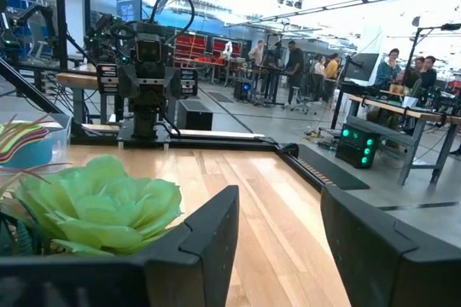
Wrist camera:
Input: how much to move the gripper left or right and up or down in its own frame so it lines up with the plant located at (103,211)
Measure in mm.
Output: left by 94 millimetres, then down by 27 millimetres
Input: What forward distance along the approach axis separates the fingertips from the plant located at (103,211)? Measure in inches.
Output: 1.3 inches
